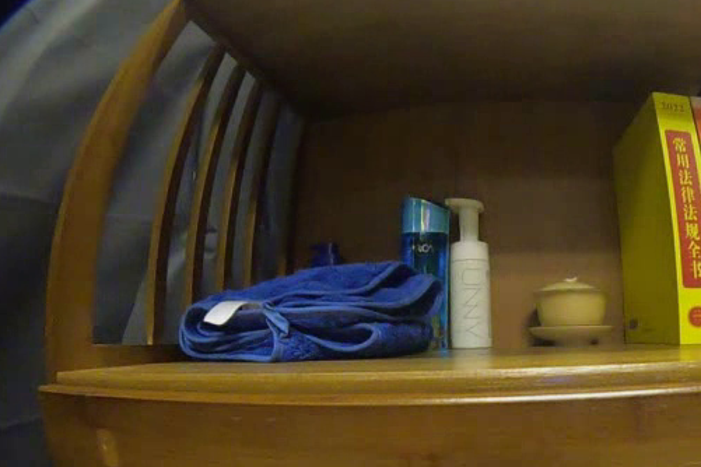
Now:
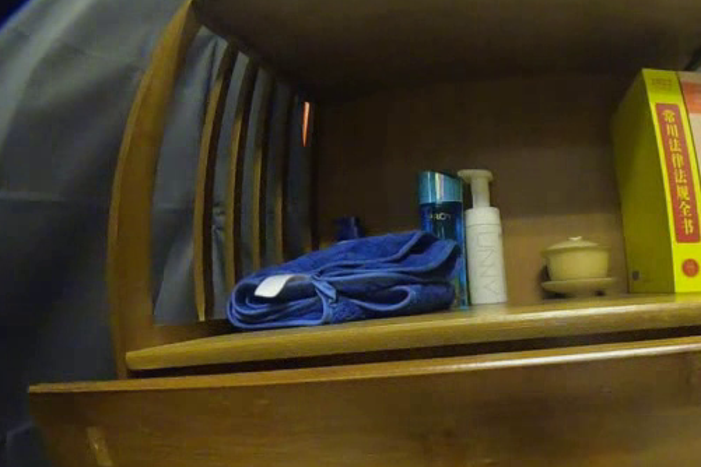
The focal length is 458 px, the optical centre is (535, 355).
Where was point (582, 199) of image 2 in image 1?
[580, 234]
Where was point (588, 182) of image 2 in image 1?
[587, 216]
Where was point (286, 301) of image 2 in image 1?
[237, 331]
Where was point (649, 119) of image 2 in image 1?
[658, 148]
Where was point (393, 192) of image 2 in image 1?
[381, 217]
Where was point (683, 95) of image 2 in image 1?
[695, 123]
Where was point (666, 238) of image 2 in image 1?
[672, 282]
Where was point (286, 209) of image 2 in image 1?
[259, 227]
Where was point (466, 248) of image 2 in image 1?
[449, 285]
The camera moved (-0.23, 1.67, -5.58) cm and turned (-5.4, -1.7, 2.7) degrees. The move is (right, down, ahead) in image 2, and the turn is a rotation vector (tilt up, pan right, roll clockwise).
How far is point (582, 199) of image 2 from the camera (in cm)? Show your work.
Same point in image 1: (580, 234)
Lens distortion: too large to triangulate
Estimated depth: about 64.5 cm
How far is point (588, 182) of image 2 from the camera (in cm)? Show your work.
Same point in image 1: (587, 216)
Lens distortion: too large to triangulate
Estimated depth: about 64.0 cm
